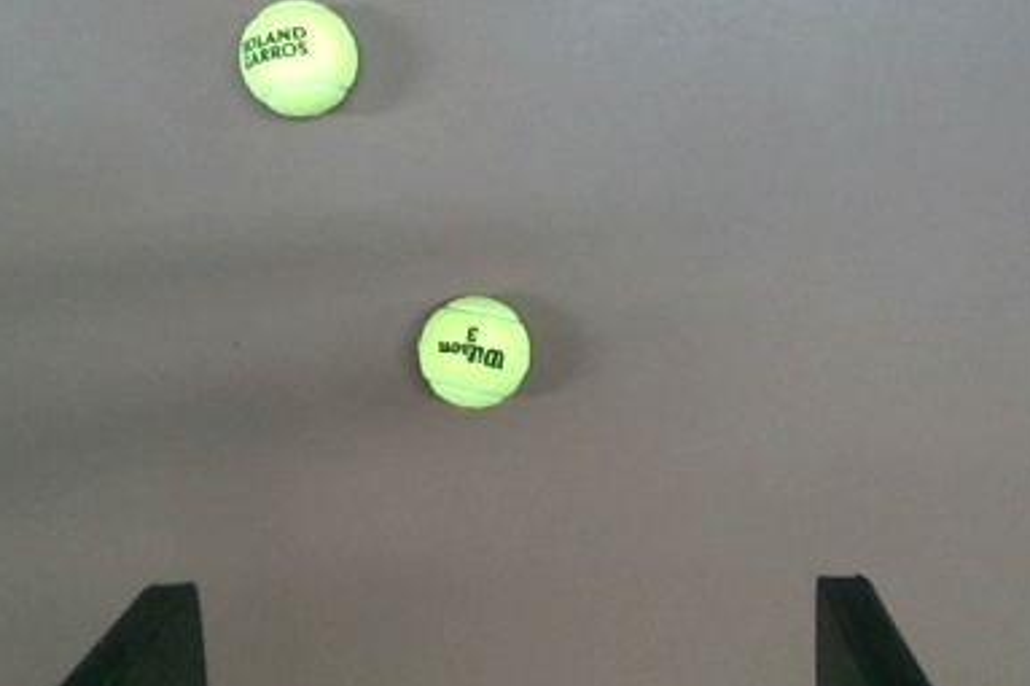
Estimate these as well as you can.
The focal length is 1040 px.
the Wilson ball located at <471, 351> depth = 61.9 cm
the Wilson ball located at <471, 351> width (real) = 6.9 cm
